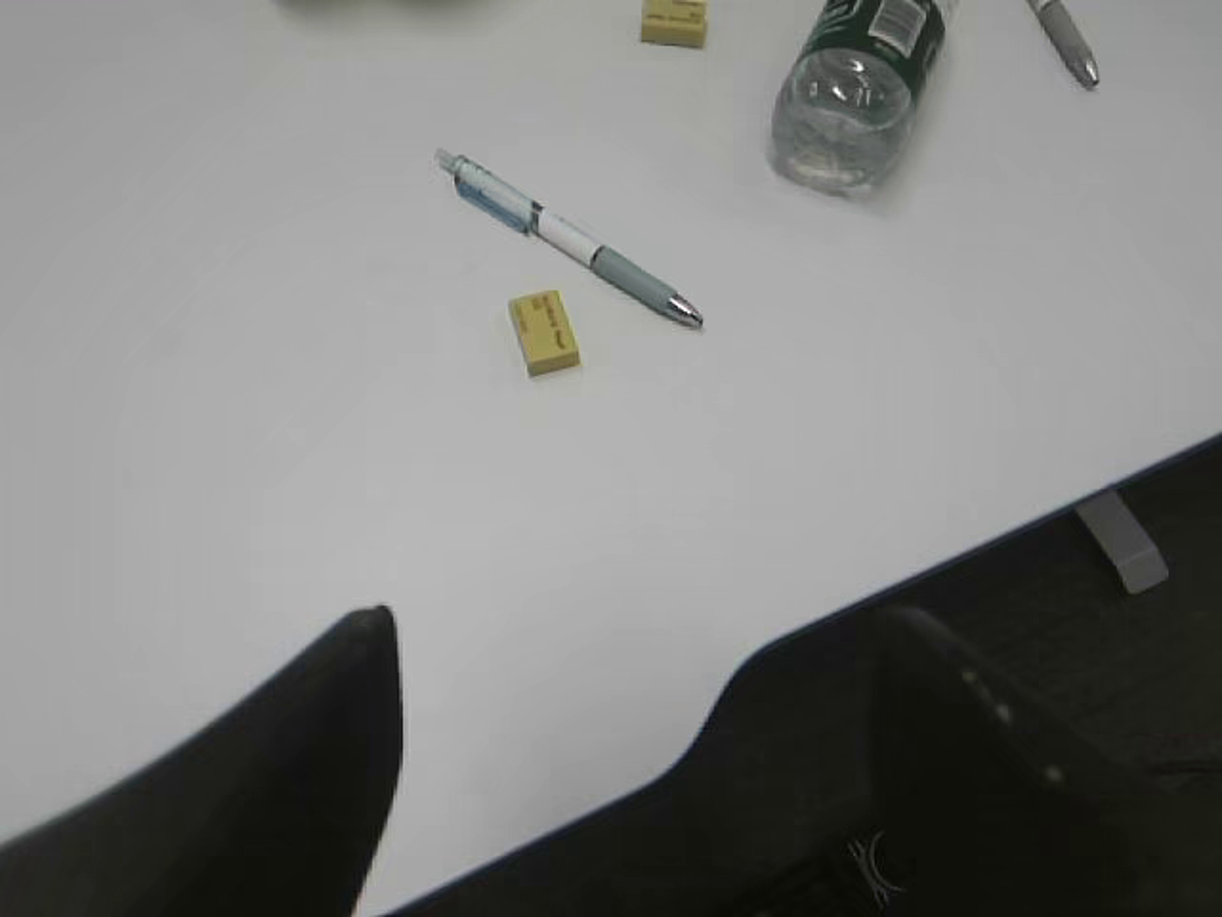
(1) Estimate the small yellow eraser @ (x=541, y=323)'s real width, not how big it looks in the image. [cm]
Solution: About 2.1 centimetres
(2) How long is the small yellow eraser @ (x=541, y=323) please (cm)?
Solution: About 3.3 centimetres
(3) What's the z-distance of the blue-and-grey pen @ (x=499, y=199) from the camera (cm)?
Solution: About 41.7 centimetres
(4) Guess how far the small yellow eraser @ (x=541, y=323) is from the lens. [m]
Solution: About 0.382 metres
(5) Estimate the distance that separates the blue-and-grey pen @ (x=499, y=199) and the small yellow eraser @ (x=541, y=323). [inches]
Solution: About 2.8 inches
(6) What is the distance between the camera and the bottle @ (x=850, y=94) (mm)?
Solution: About 396 millimetres
